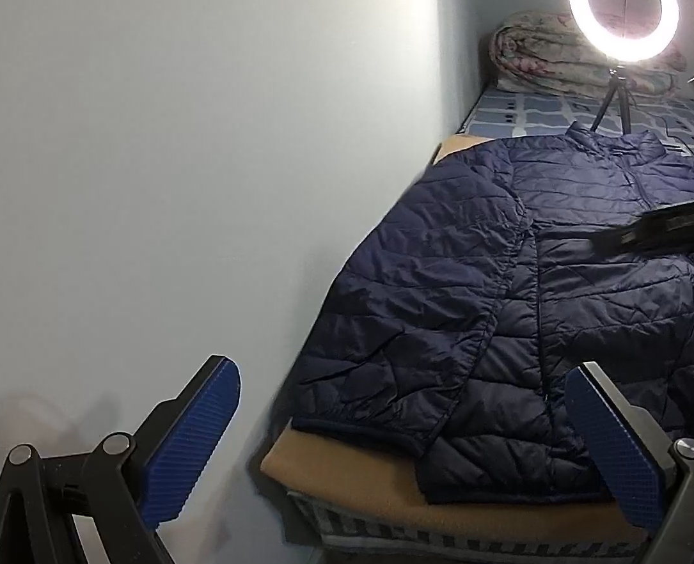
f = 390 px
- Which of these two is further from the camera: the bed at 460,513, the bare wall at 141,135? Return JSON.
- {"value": "bed"}
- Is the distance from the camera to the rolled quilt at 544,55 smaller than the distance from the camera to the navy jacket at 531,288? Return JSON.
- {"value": false}
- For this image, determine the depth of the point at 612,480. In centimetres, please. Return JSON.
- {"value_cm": 6.9}
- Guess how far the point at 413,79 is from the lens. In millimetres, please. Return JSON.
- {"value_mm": 565}
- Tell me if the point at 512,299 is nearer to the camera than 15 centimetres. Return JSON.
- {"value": false}
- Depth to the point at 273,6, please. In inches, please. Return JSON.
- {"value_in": 9.7}
